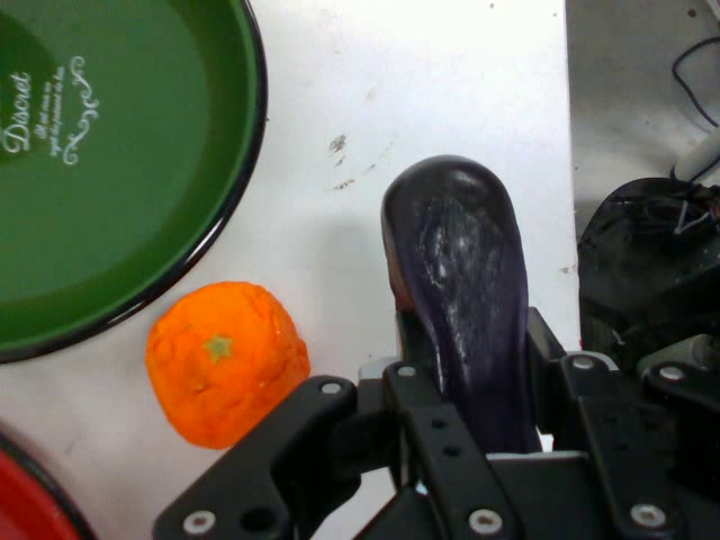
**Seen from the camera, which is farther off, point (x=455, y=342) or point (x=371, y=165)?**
point (x=371, y=165)

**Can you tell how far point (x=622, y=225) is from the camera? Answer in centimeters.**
74.6

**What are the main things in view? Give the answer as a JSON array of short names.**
["green plate", "orange fruit", "eggplant", "red dish", "black gripper", "white table"]

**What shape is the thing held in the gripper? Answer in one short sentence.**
It is long with a rounded, wider end.

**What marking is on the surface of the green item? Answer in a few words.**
White decorative lettering and swirls

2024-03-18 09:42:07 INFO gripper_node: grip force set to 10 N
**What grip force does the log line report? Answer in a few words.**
10 N

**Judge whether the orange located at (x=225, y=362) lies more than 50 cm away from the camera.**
no

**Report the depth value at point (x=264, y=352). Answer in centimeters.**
23.9

